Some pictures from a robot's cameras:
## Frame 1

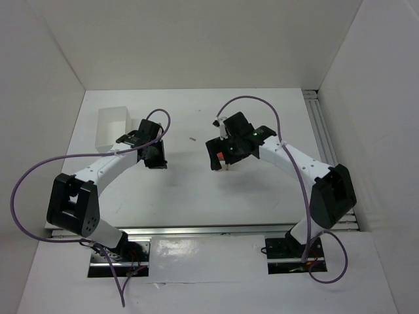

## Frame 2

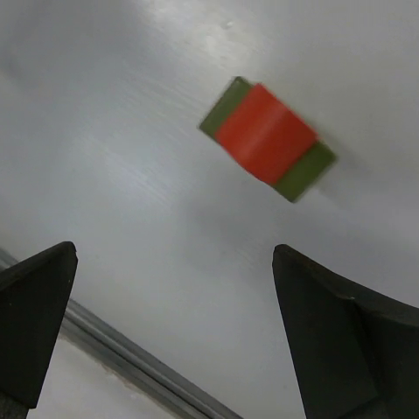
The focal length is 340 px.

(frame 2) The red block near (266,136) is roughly 3.5 centimetres across.
